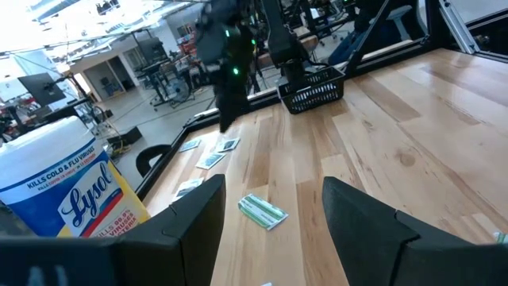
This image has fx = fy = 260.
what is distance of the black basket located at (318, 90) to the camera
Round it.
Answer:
about 25 inches
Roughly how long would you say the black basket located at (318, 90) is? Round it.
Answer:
about 6 inches
